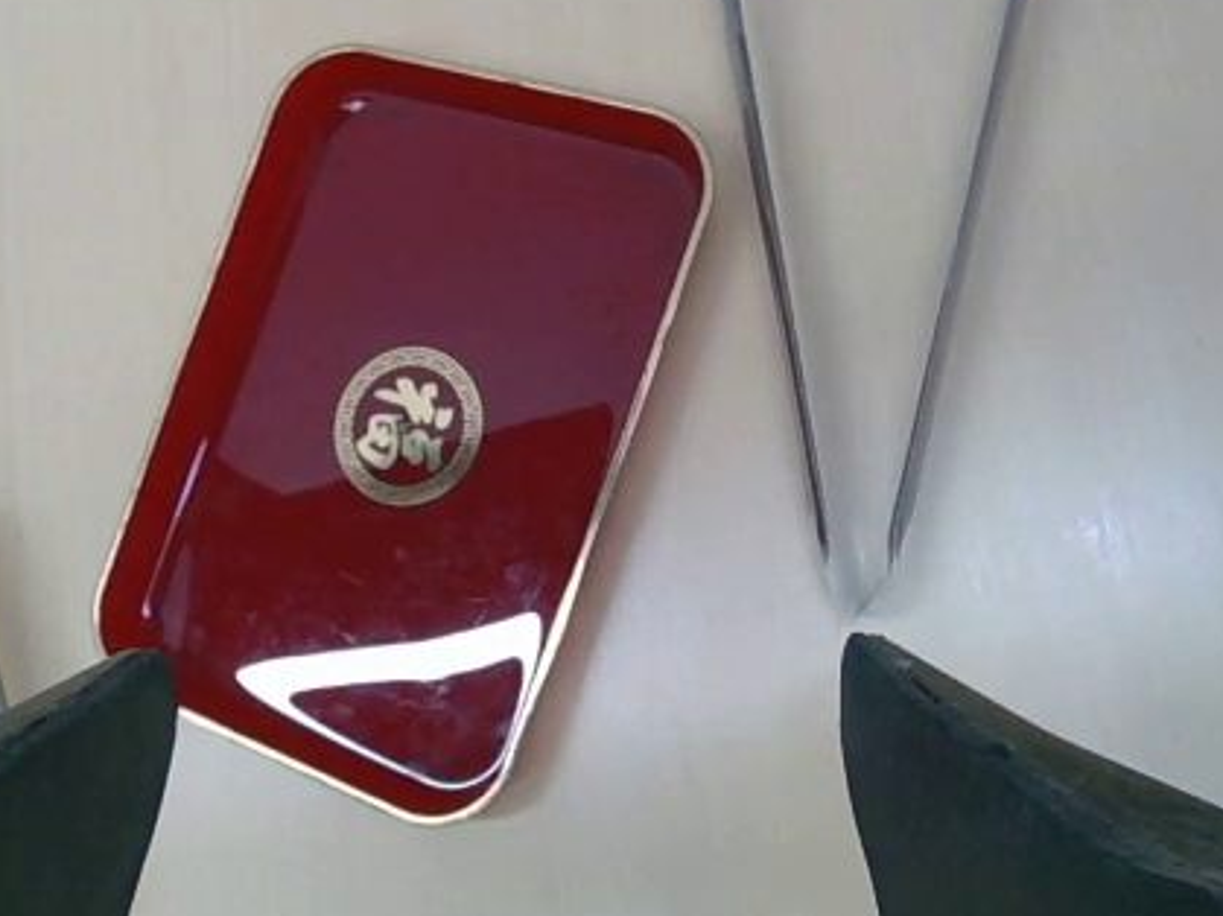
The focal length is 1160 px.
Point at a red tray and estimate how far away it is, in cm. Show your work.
Pixel: (415, 371)
Opposite edges: (277, 758), (520, 85)
Apparent span = √((520 - 277)² + (758 - 85)²) = 716 px
True span ≈ 24.4 cm
Depth = focal length × true span / apparent span = 1160 × 24.4 / 716 = 39.5 cm
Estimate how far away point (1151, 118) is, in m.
0.335
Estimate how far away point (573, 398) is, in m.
0.379
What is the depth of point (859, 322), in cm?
35.4
